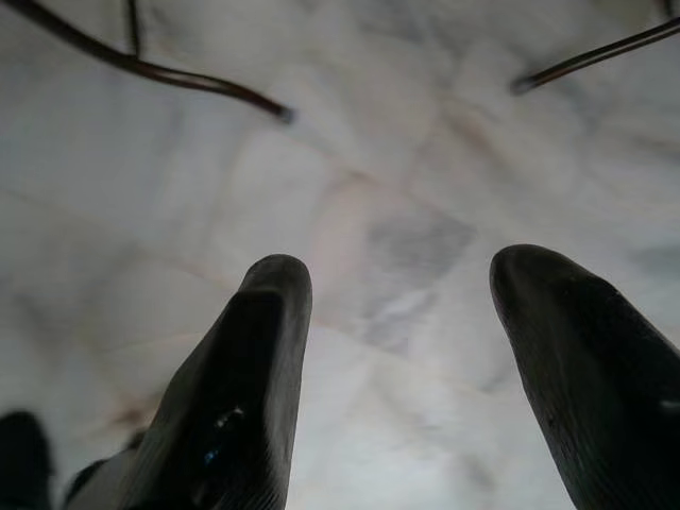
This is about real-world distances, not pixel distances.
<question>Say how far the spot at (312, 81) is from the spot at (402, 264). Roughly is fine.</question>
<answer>They're about 369 mm apart.</answer>
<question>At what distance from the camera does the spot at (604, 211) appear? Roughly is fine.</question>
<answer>Maybe 812 mm.</answer>
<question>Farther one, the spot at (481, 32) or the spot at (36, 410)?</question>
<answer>The more distant is the spot at (481, 32).</answer>
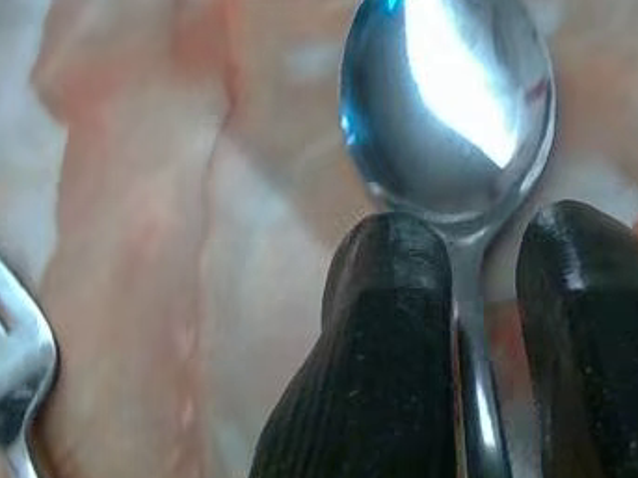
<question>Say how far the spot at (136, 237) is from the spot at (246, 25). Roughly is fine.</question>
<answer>They're about 58 mm apart.</answer>
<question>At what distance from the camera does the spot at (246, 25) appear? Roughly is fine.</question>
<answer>Maybe 179 mm.</answer>
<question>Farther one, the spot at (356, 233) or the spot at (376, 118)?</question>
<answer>The more distant is the spot at (376, 118).</answer>
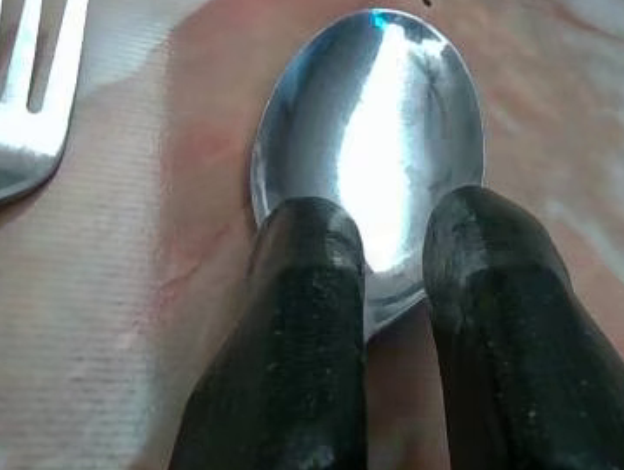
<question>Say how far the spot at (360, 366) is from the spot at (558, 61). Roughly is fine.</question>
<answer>They're about 135 mm apart.</answer>
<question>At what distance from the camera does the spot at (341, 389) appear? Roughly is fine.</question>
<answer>Maybe 63 mm.</answer>
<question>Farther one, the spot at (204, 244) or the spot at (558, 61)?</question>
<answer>The more distant is the spot at (558, 61).</answer>
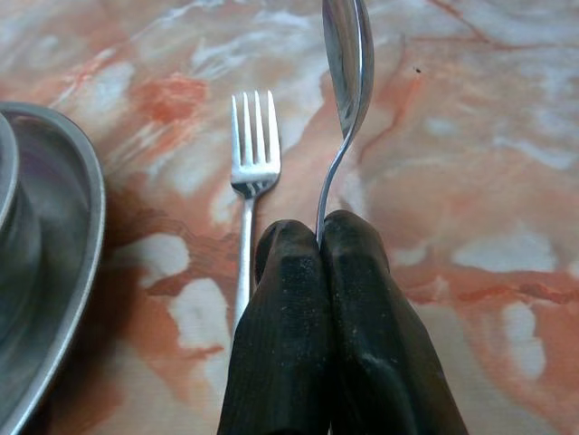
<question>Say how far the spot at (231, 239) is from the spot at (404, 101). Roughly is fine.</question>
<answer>They're about 111 mm apart.</answer>
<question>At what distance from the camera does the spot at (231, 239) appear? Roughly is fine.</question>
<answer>Maybe 156 mm.</answer>
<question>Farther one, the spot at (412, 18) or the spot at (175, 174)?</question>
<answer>The more distant is the spot at (412, 18).</answer>
